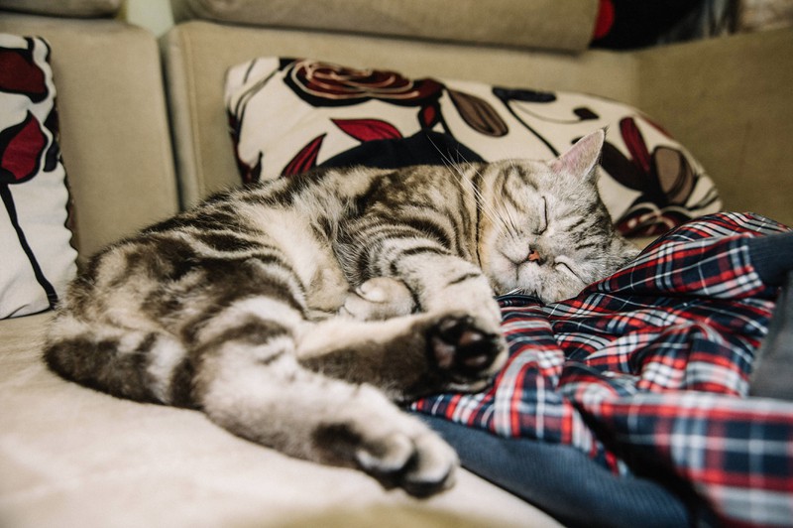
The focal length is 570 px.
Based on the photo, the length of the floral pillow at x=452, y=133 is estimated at 21.0in.
